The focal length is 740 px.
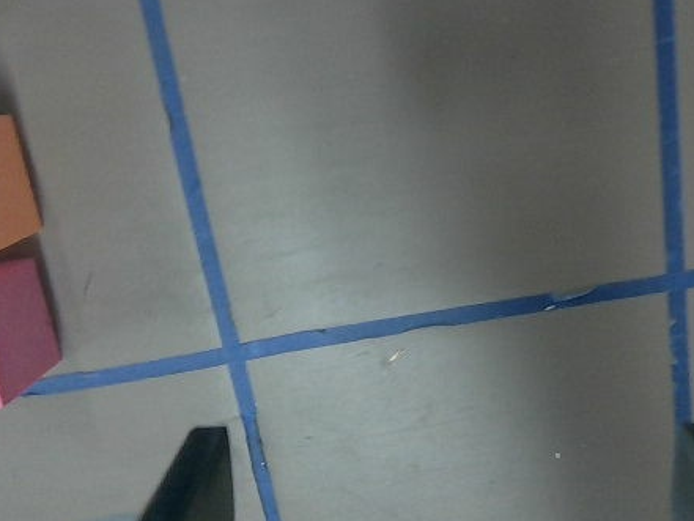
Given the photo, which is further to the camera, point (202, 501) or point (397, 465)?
point (397, 465)

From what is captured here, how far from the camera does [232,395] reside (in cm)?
41.7

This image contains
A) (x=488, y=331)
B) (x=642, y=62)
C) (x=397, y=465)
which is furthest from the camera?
(x=397, y=465)

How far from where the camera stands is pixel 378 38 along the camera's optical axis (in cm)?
35.5

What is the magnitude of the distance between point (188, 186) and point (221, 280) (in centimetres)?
5.3

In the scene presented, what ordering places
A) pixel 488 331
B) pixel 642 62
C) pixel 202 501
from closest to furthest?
1. pixel 202 501
2. pixel 642 62
3. pixel 488 331

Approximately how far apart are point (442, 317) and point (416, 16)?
0.154 meters

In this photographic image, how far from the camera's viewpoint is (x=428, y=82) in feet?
1.178

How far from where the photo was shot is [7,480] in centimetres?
44.4

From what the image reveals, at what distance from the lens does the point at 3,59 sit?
37.5 cm

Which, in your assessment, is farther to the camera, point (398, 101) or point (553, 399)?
point (553, 399)

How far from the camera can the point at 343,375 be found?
40.7cm

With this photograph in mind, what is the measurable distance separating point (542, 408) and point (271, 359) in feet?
0.499

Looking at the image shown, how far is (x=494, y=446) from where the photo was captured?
41.2 cm

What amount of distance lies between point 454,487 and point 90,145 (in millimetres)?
272

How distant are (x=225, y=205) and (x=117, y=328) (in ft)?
0.308

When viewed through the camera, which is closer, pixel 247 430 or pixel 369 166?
pixel 369 166

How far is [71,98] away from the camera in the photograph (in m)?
0.378

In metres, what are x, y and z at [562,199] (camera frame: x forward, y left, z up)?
(0.369, -0.110, 0.031)

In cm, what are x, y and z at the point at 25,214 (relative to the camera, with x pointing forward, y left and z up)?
(38.5, 16.2, 2.3)

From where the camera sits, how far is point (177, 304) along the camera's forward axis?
1.325 feet

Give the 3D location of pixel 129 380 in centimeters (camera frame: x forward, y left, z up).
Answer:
(41.9, 12.0, -6.7)

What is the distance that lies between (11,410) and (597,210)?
0.342m
